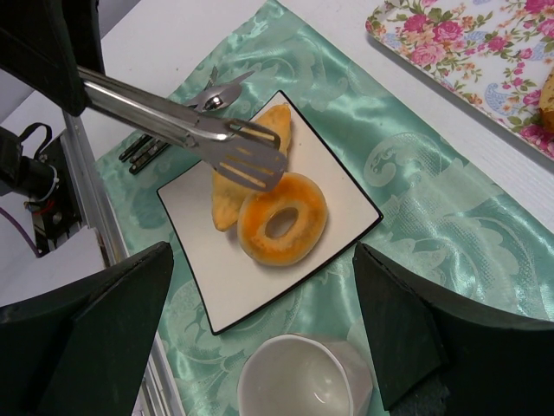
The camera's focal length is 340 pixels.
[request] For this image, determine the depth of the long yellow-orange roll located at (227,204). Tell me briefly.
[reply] About 35.7 cm.
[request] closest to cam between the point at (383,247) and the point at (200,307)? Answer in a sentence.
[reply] The point at (383,247) is nearer the lens.
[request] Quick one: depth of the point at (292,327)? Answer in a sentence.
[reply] The depth is 34.5 cm.
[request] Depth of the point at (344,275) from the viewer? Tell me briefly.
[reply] Estimated at 33.8 cm.
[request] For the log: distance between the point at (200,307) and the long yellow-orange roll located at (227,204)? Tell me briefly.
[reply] roughly 13.2 cm
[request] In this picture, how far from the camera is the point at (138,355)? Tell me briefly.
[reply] Approximately 11.0 cm.
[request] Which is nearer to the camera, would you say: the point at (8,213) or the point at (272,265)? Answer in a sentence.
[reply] The point at (272,265) is closest.
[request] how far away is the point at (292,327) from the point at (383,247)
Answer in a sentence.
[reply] It's about 12.2 cm.
